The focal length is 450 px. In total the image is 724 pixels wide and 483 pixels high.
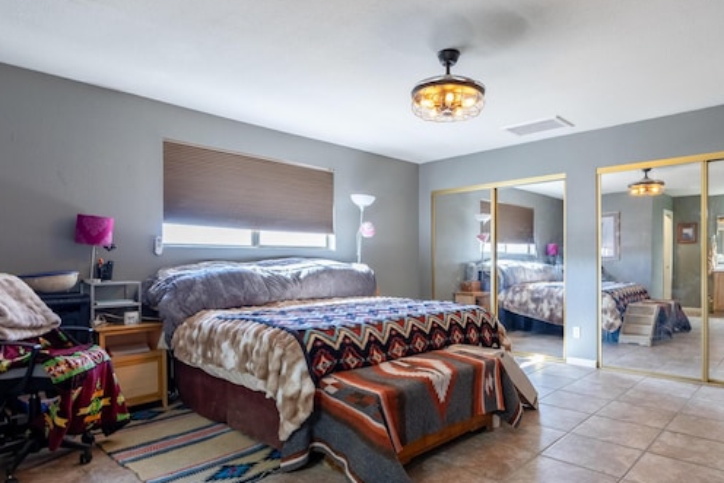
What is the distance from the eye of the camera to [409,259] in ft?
19.7

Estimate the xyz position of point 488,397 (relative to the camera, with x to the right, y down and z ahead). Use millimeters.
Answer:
(793, 979, 2683)

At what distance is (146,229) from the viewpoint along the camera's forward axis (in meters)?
3.93

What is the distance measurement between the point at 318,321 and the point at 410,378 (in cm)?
74

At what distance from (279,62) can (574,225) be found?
3.30m

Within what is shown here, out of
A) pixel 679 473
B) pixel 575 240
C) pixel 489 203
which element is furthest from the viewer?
pixel 489 203

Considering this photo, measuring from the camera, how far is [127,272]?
12.5 ft

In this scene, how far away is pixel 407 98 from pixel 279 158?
1669 mm

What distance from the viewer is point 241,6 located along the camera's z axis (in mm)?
2510

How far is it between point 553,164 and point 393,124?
5.96ft

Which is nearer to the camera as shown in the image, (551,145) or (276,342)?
(276,342)

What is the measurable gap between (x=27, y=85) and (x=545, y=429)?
426 cm

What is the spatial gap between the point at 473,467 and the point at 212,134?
3.59 meters

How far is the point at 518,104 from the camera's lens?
378 cm

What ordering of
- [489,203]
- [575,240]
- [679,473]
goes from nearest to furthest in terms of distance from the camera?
[679,473]
[575,240]
[489,203]

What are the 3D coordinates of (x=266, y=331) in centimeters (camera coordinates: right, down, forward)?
(-55, 53, 263)

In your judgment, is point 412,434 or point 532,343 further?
point 532,343

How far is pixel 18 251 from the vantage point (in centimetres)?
335

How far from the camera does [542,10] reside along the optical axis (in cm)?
238

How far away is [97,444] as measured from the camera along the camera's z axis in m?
2.75

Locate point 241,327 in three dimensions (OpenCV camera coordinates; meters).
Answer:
(-0.74, 0.54, 2.85)

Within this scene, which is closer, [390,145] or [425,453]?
[425,453]

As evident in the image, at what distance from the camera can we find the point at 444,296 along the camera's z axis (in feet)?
19.1
